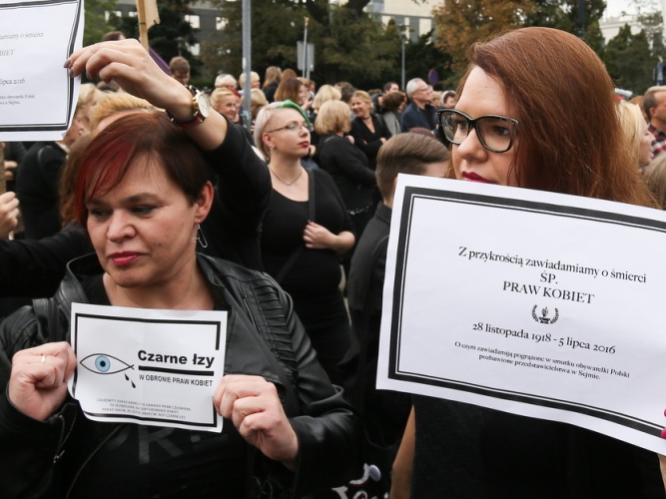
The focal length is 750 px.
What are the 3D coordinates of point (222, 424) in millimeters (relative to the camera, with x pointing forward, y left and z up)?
(1623, 239, -377)

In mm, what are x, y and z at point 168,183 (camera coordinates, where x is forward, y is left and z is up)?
(1880, 412, 166)

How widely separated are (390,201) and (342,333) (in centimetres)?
89

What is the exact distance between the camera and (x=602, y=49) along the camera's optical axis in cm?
3355

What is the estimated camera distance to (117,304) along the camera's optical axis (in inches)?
75.8

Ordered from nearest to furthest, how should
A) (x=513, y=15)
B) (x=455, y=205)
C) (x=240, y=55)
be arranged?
(x=455, y=205) < (x=513, y=15) < (x=240, y=55)

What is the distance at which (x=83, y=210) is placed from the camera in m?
1.96

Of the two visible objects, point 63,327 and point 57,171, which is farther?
point 57,171

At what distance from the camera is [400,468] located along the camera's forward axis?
197 cm

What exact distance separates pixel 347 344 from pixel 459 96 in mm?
2770

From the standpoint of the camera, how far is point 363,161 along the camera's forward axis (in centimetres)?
727

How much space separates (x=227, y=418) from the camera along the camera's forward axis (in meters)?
1.72

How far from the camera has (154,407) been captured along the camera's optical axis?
5.39 ft

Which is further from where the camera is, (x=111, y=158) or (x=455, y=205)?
(x=111, y=158)

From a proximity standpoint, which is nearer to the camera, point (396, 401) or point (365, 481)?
point (396, 401)

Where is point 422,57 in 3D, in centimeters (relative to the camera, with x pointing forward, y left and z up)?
(4439, -530, 1134)

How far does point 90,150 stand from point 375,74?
130 feet

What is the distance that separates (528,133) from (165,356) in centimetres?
90

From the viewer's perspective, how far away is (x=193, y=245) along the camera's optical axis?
1991mm

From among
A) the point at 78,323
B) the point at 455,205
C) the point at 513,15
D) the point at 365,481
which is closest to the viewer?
the point at 455,205

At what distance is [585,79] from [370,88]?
41162 mm

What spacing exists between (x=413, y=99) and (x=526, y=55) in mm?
9773

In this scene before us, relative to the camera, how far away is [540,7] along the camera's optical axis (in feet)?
119
